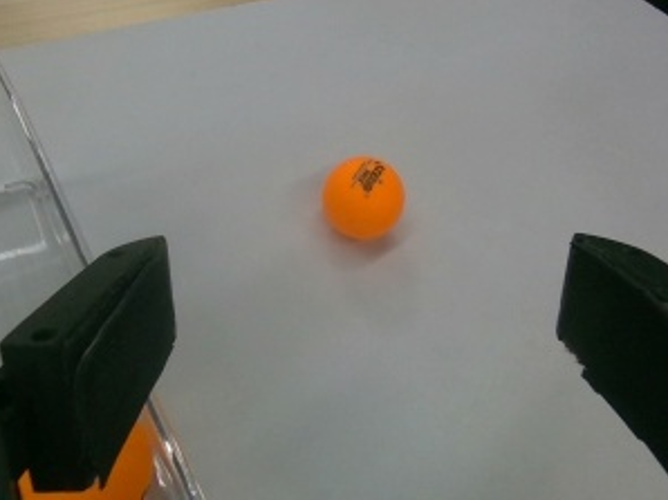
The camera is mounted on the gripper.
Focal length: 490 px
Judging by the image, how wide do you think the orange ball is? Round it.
0.04 m
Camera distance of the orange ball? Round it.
0.22 m
